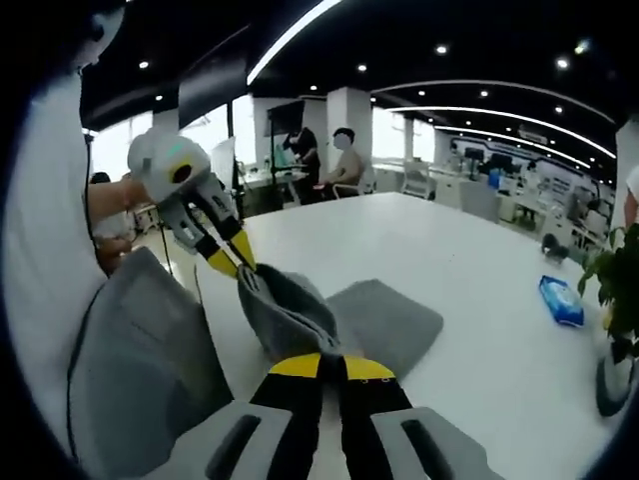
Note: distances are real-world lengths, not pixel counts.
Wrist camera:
Prompt: What is the direct line distance between the spot at pixel (215, 313) and the spot at pixel (369, 143)? Tell me briefly.
Response: 437.5 cm

Prompt: For this image, is the spot at pixel (468, 184) less than 190 cm away from the camera?
Response: Yes

Prompt: What's nearer the camera in this picture, the spot at pixel (392, 230) or the spot at pixel (408, 277)? Tell me briefly.
Response: Closer: the spot at pixel (408, 277)

Prompt: Quick one: depth of the spot at pixel (215, 313)? Tell me briefly.
Response: Its depth is about 33.2 cm.

Prompt: Looking at this photo, what's the depth of the spot at pixel (349, 306)? Tell me briefly.
Response: Approximately 34.4 cm.

Prompt: Estimate depth: the spot at pixel (388, 91). Tell me briefly.
Response: 346.2 cm from the camera.

Prompt: What depth does the camera see the spot at pixel (369, 143) at? Tell me briefly.
Response: 385.7 cm from the camera.

